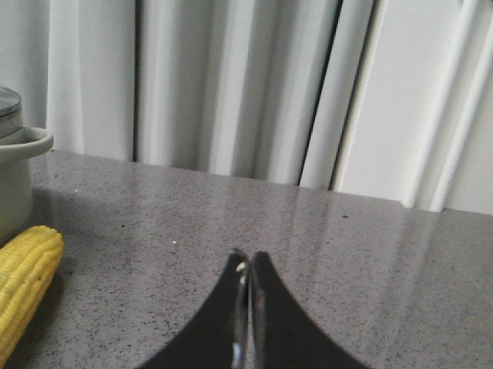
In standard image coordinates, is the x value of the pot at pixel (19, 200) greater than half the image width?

No

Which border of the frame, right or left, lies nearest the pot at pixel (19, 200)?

Left

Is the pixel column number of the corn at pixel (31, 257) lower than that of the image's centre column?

Yes

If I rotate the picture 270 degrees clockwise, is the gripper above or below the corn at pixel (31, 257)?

Above

